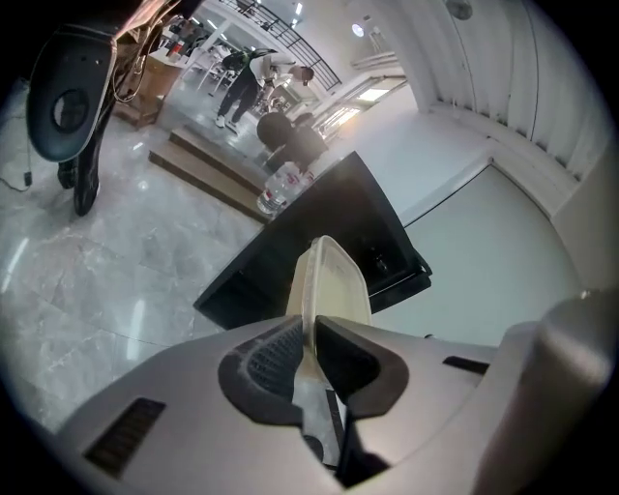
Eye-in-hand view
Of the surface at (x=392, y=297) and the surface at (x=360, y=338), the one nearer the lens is the surface at (x=360, y=338).
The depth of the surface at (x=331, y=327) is 9 centimetres.
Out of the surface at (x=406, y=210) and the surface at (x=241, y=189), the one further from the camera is the surface at (x=241, y=189).
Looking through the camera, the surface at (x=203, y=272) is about 96 centimetres away.
